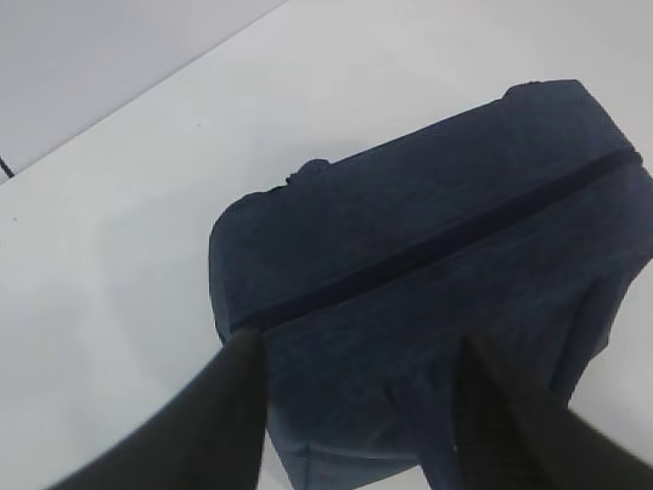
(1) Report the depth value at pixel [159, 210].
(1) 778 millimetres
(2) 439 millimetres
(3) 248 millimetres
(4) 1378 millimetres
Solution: 2
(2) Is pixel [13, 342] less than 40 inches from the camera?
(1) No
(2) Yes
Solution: 2
